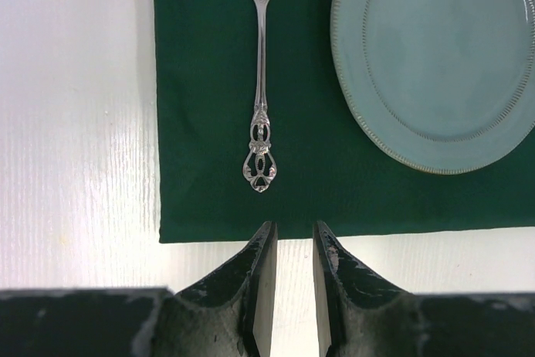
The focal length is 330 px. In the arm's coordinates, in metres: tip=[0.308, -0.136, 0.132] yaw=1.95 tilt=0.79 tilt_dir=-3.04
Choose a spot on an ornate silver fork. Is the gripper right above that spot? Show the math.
Ornate silver fork: at (260, 179)
Where the gripper would land: (256, 193)
Gap right in the image ≈ 0.003 m
Gap up in the image ≈ 0.010 m
Image right, in the arm's axes = (cos(yaw), sin(yaw)) = (cos(1.95), sin(1.95)) = (-0.370, 0.929)
Image up, in the arm's axes = (-sin(yaw), cos(yaw)) = (-0.929, -0.370)
Move = gap right × image right + gap up × image up = 0.003 × (-0.370, 0.929) + 0.010 × (-0.929, -0.370) = (-0.010, -0.001) m
New position = tip + move = (0.308, -0.136) + (-0.010, -0.001) = (0.298, -0.137) m
Length of the move = √((-0.010)² + (-0.001)²) = 0.010 m
Lined up (within 0.02 m)? 0.010 < 0.02, so yes
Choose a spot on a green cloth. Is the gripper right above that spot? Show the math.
Green cloth: at (340, 185)
Where the gripper would land: (256, 193)
Gap right in the image ≈ 0.069 m
Gap up in the image ≈ 0.003 m
Image right, in the arm's axes = (cos(yaw), sin(yaw)) = (cos(1.95), sin(1.95)) = (-0.370, 0.929)
Image up, in the arm's axes = (-sin(yaw), cos(yaw)) = (-0.929, -0.370)
Move = gap right × image right + gap up × image up = 0.069 × (-0.370, 0.929) + 0.003 × (-0.929, -0.370) = (-0.028, 0.063) m
New position = tip + move = (0.308, -0.136) + (-0.028, 0.063) = (0.280, -0.073) m
Length of the move = √((-0.028)² + 0.063²) = 0.069 m
Lined up (within 0.02 m)? 0.069 ≥ 0.02, so no
